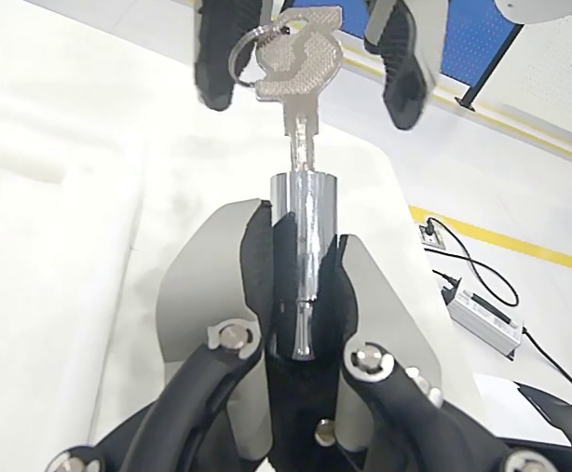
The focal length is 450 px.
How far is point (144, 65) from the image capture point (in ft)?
1.756

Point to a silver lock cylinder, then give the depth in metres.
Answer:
(306, 230), 0.122 metres

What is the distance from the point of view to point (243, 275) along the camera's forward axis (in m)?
0.105

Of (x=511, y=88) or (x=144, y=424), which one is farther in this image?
(x=511, y=88)

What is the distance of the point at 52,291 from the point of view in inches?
9.08

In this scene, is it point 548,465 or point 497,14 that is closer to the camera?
point 548,465

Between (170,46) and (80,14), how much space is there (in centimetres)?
39.5

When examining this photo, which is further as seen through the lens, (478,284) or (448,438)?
(478,284)

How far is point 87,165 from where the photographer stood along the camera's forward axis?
12.46 inches

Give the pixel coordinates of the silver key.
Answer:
(297,60)

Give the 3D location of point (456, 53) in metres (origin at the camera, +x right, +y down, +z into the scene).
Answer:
(1.134, -1.220, 2.925)

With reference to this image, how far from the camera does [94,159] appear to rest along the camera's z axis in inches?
12.75

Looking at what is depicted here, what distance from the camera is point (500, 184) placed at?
237.8 centimetres

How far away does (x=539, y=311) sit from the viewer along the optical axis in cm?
166.4

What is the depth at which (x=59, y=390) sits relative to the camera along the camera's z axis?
19.3cm

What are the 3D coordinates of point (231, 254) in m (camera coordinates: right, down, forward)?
(-0.013, 0.005, 0.108)

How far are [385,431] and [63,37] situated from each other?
0.563 m

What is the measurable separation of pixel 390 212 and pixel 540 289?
1.578 m

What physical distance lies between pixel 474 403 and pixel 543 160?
10.171 feet
